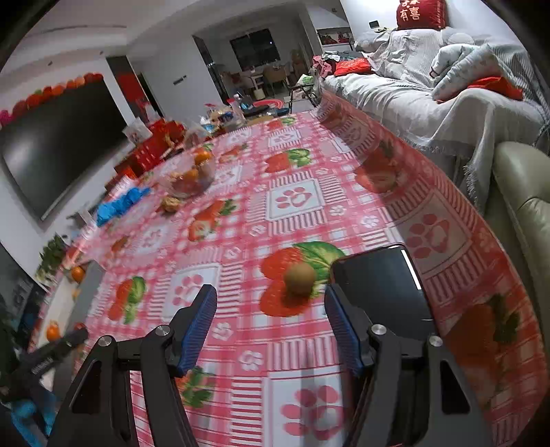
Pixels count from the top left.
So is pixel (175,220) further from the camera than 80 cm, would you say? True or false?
false
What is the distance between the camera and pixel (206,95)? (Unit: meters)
That's 3.697 m.
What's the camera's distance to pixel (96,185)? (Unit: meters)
Around 1.745 m.
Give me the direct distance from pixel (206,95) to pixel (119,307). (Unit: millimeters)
Roughly 4804 mm in a straight line.
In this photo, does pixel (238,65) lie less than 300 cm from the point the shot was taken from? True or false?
false
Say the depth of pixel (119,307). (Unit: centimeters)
Close to 24.2 cm.
